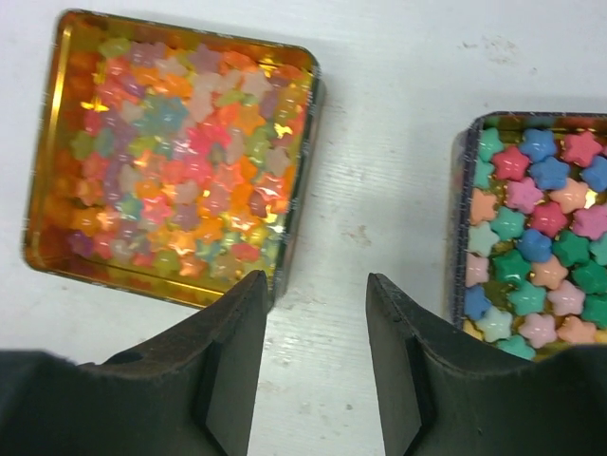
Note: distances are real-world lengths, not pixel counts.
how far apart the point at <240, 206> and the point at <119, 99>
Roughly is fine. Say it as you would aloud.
twelve centimetres
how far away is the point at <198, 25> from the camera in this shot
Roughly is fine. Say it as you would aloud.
thirty-one centimetres
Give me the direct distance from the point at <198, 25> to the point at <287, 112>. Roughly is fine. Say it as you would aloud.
ten centimetres
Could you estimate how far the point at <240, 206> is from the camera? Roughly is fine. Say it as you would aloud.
twenty-nine centimetres
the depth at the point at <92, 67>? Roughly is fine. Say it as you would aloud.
thirty centimetres
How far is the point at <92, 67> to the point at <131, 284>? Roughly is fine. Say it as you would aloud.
sixteen centimetres
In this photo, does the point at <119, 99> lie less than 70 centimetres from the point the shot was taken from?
yes
